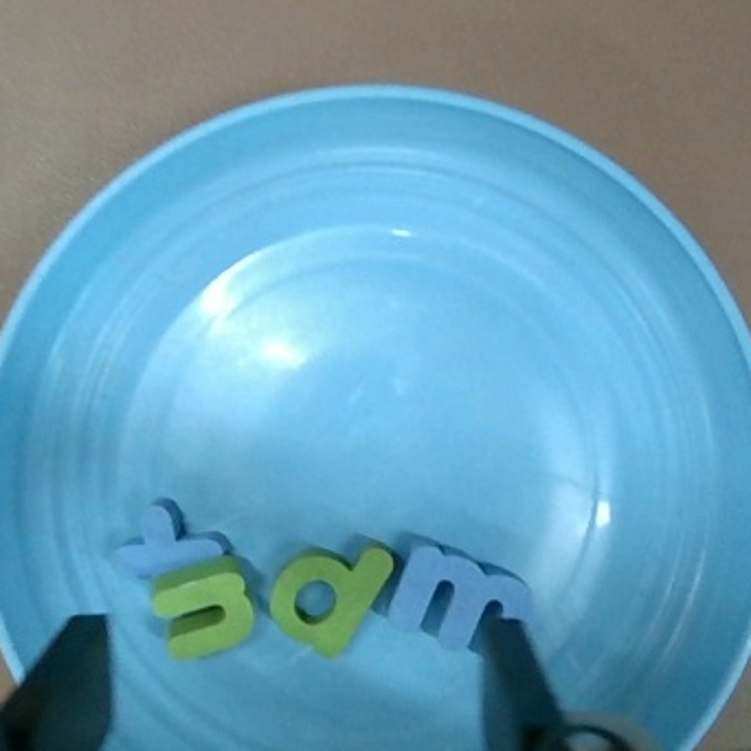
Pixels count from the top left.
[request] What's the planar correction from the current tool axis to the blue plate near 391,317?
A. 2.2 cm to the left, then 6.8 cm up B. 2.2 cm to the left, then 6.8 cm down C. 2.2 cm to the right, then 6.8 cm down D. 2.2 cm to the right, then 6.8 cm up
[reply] D
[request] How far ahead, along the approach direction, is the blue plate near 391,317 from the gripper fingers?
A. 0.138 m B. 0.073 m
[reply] B
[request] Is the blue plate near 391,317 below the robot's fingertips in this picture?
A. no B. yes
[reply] A
